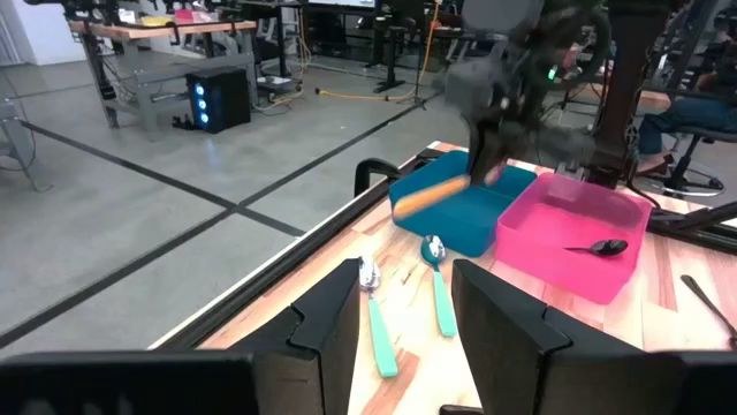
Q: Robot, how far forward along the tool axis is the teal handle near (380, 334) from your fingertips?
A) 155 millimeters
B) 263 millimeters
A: B)
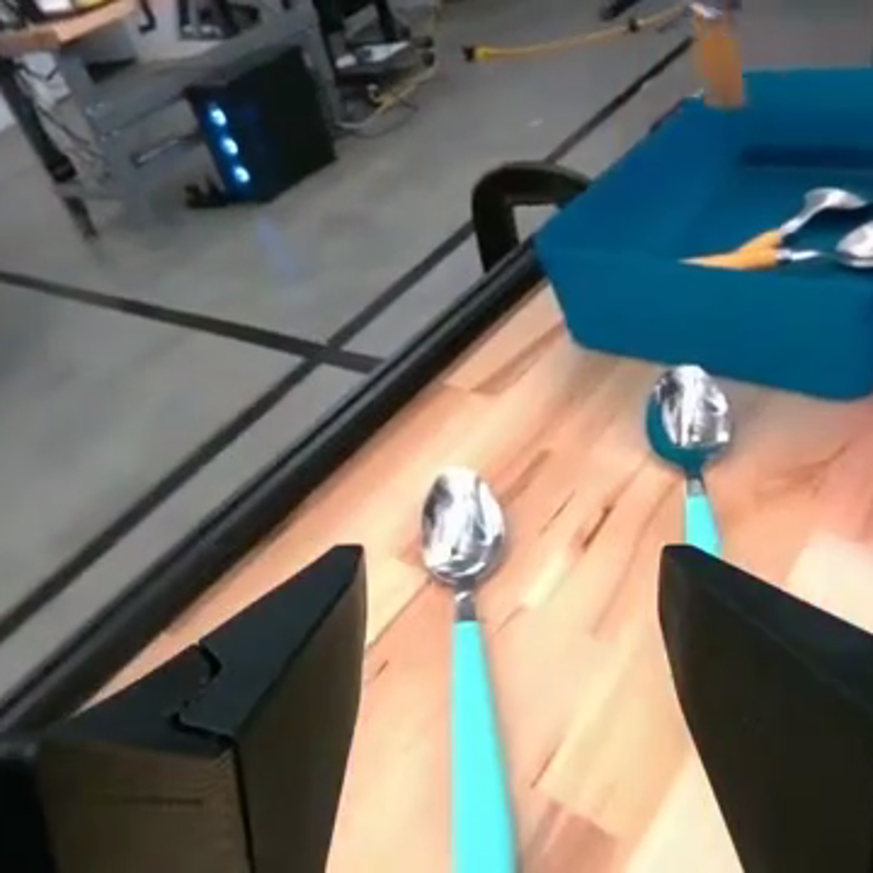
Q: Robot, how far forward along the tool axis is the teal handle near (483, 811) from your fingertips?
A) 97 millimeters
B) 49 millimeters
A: A)
